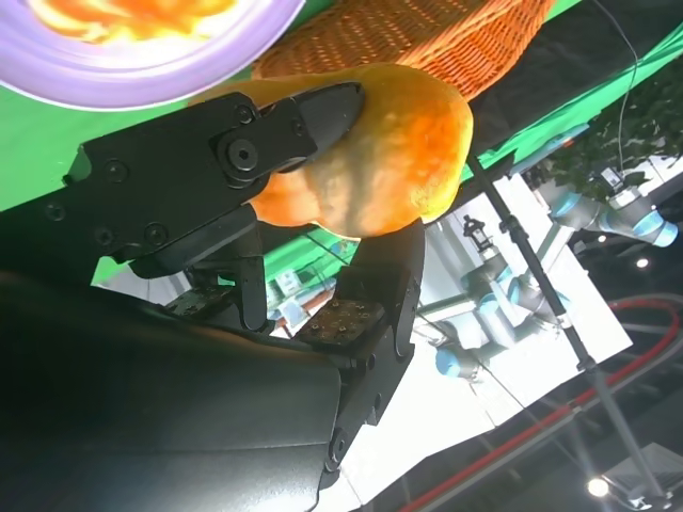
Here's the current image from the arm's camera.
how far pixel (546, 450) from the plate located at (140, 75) 4.697 m
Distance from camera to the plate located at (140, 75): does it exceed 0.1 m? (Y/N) Y
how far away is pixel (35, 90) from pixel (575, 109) 1.173 m
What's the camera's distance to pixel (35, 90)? 0.224 m
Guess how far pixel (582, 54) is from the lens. 0.916 m
